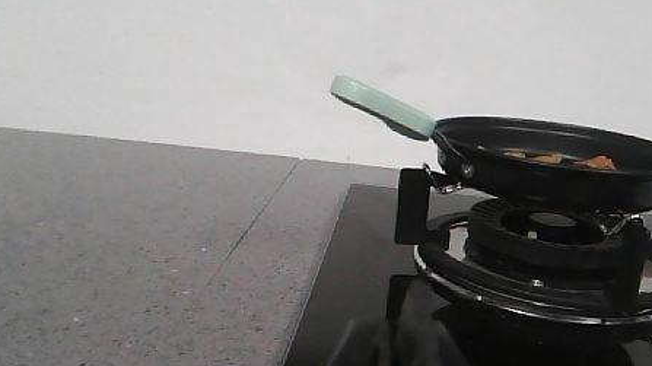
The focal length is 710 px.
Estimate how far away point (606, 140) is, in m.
0.520
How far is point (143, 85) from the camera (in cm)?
73.1
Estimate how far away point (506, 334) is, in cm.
38.2
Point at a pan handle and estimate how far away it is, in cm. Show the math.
Pixel: (381, 108)
Opposite edges: (331, 83), (433, 134)
Size in pixels = sqrt((433 - 331)^2 + (134 - 83)^2) = 114 px
Physical size ≈ 6.4 cm
Depth = focal length * physical size / size in pixels = 710 * 6.4 / 114 = 39.9 cm
